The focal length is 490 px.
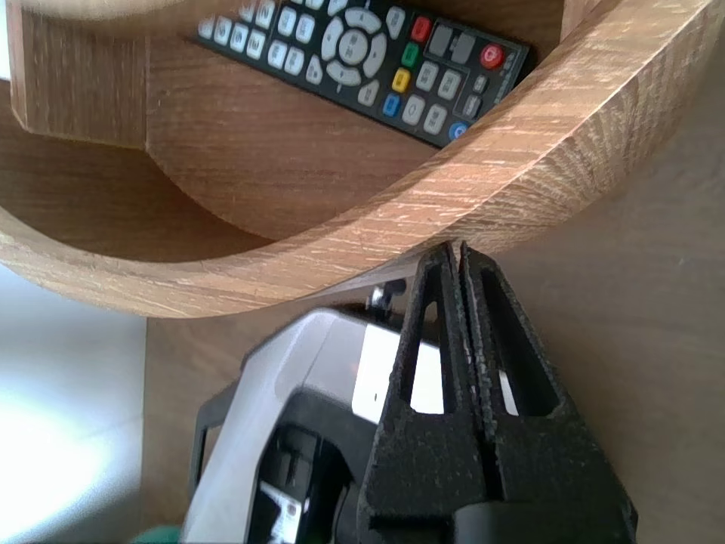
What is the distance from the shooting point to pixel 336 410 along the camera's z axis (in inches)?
22.42

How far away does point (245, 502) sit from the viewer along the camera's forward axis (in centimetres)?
66.2

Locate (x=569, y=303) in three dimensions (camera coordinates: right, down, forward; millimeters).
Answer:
(309, 47, 695)

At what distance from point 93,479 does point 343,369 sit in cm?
85.2

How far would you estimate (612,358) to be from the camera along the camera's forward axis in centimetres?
66.9

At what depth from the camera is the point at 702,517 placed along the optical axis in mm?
620

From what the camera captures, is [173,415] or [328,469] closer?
[328,469]

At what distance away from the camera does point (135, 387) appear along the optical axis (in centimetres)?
113.8

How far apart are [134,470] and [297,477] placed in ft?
2.29

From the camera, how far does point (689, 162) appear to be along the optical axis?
596 millimetres

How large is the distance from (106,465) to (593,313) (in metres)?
1.07

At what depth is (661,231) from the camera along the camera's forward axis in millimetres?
620

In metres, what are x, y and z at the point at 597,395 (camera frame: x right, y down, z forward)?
(0.348, 0.183, 0.683)

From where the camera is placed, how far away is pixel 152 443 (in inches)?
46.93

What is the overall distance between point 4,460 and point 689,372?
1.18 meters

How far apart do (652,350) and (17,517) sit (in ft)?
3.87

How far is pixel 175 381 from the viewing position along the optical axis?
112.5 centimetres

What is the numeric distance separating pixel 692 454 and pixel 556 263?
1.054 feet

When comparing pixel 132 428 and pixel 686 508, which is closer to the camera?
pixel 686 508

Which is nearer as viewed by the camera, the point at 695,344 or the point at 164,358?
the point at 695,344

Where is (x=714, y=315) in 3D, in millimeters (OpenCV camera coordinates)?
(464, 57, 595)
